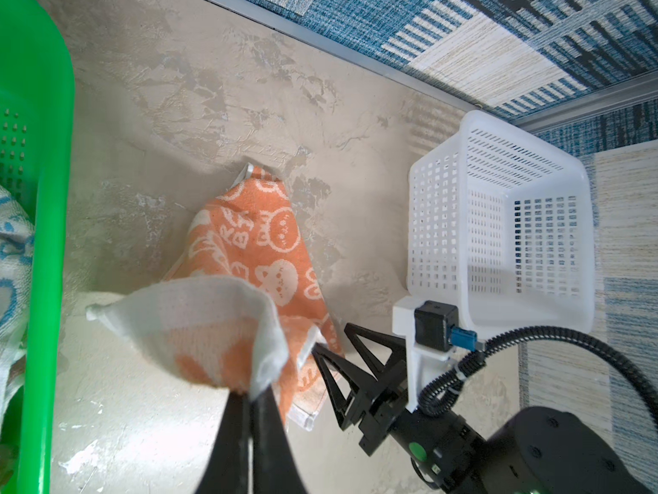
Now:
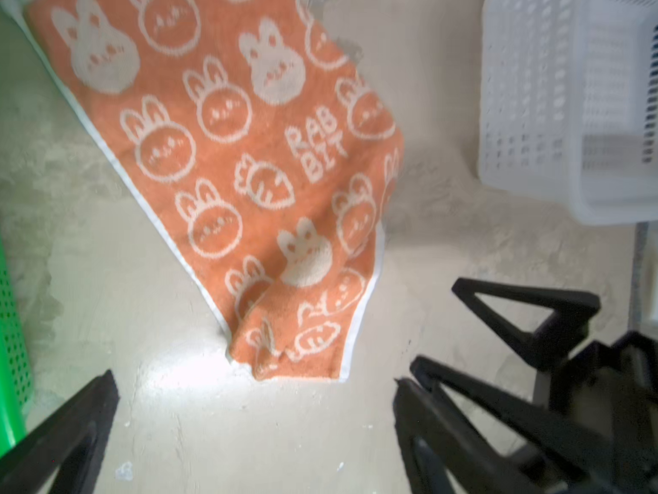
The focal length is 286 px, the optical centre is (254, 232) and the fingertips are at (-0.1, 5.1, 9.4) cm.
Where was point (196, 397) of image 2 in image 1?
[169, 464]
